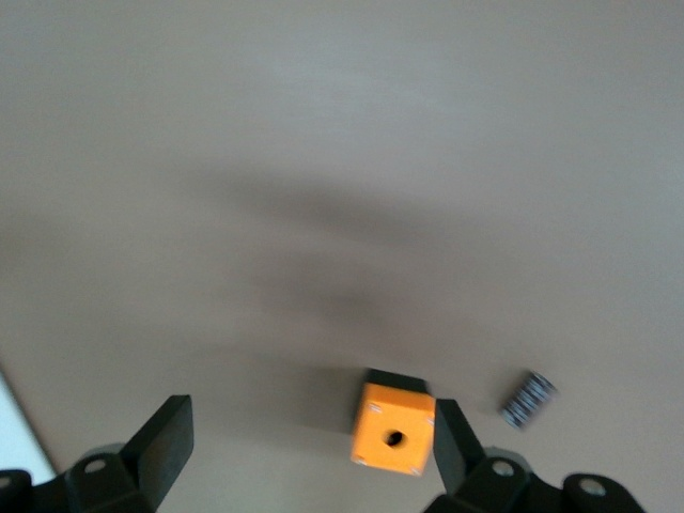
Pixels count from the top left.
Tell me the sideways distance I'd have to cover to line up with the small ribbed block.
Right: 218 millimetres.
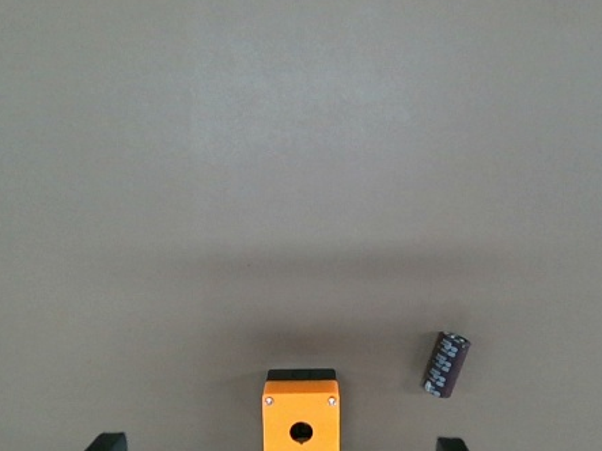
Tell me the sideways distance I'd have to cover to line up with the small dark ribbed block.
Right: 139 millimetres.
